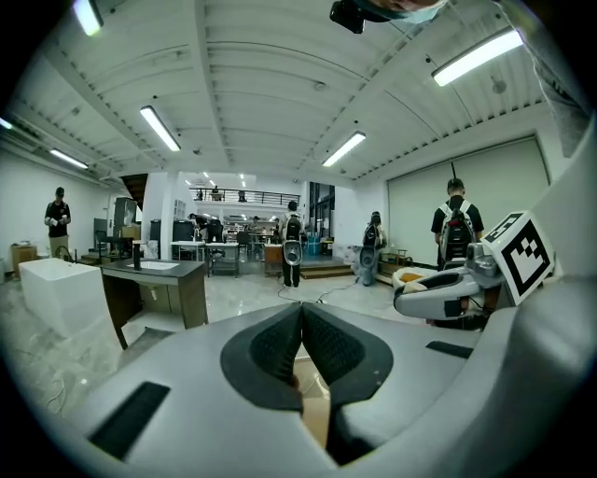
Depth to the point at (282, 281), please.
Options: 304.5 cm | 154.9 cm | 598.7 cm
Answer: 304.5 cm
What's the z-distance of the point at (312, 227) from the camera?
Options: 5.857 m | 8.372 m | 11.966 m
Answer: 5.857 m
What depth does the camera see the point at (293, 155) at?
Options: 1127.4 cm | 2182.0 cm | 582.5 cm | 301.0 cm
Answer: 301.0 cm
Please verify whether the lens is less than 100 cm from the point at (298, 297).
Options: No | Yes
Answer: No
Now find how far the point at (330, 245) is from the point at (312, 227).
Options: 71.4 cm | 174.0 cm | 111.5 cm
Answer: 111.5 cm
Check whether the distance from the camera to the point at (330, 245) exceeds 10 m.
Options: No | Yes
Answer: No
